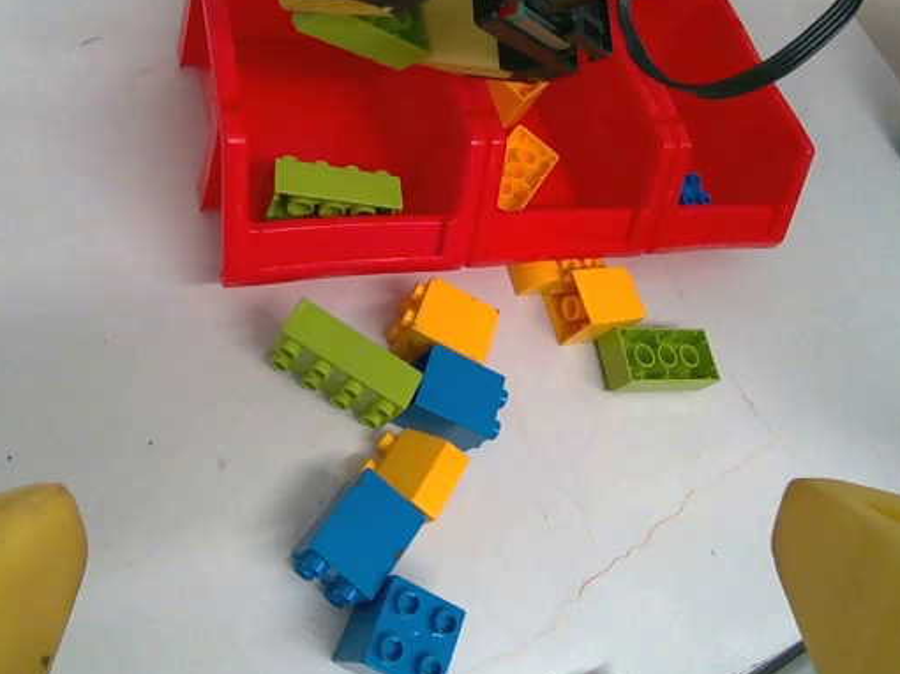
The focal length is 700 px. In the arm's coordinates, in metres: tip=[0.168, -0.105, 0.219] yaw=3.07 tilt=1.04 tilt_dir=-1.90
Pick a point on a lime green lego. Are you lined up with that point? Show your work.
Lime green lego: pixel (366, 380)
Spot straight below the gripper: (212, 615)
Offset right in the image ≈ 0.048 m
Offset up in the image ≈ 0.090 m
Image right, in the arm's axes = (cos(yaw), sin(yaw)) = (cos(3.07), sin(3.07)) = (-0.997, 0.072)
Image up, in the arm's axes = (-sin(yaw), cos(yaw)) = (-0.072, -0.997)
Move = offset right × image right + offset up × image up = 0.048 × (-0.997, 0.072) + 0.090 × (-0.072, -0.997) = (-0.054, -0.086) m
Goal = tip + move = (0.168, -0.105) + (-0.054, -0.086) = (0.114, -0.191) m
Length of the move = √((-0.054)² + (-0.086)²) = 0.102 m
Lined up (within 0.02 m)? 0.102 ≥ 0.02, so no
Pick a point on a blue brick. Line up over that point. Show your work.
Blue brick: pixel (401, 639)
Spot straight below the gripper: (212, 615)
Offset right in the image ≈ 0.061 m
Offset up in the image ≈ -0.009 m
Image right, in the arm's axes = (cos(yaw), sin(yaw)) = (cos(3.07), sin(3.07)) = (-0.997, 0.072)
Image up, in the arm's axes = (-sin(yaw), cos(yaw)) = (-0.072, -0.997)
Move = offset right × image right + offset up × image up = 0.061 × (-0.997, 0.072) + (-0.009) × (-0.072, -0.997) = (-0.060, 0.013) m
Goal = tip + move = (0.168, -0.105) + (-0.060, 0.013) = (0.108, -0.092) m
Length of the move = √((-0.060)² + 0.013²) = 0.061 m
Lined up already (within 0.02 m)? 0.061 ≥ 0.02, so no
